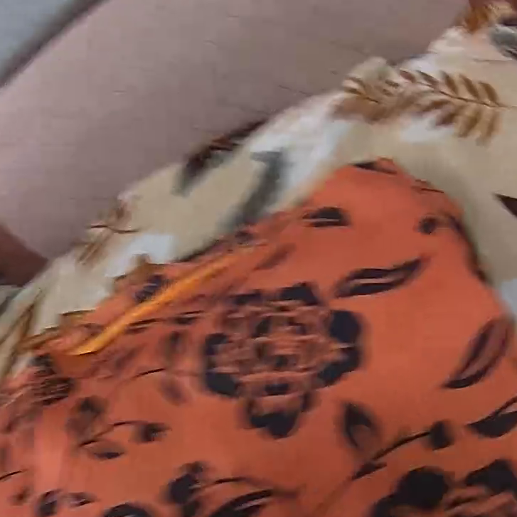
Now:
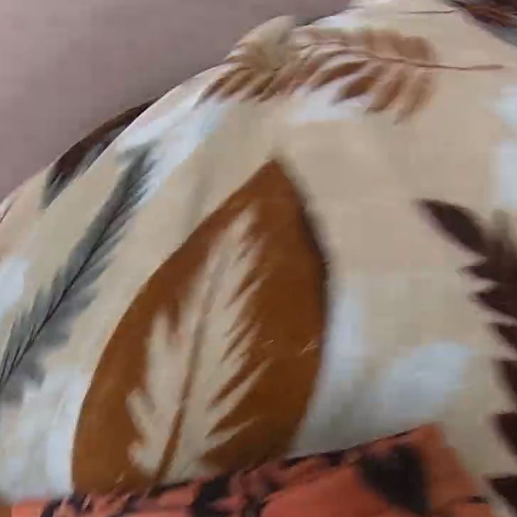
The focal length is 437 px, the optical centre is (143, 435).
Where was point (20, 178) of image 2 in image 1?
[142, 171]
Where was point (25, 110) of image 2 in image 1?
[156, 112]
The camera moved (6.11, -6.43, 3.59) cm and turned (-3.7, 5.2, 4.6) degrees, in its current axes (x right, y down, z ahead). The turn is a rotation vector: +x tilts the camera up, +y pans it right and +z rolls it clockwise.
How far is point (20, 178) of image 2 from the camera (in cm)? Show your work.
Same point in image 1: (142, 171)
Lens distortion: too large to triangulate
Estimated depth ~ 36.1 cm
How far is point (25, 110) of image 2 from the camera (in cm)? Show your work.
Same point in image 1: (156, 112)
Lens distortion: too large to triangulate
Estimated depth ~ 30.8 cm
